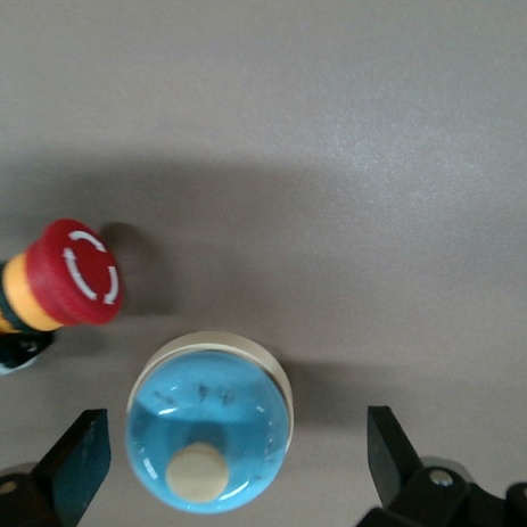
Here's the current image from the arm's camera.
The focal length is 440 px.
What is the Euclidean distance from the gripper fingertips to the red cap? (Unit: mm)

77 mm

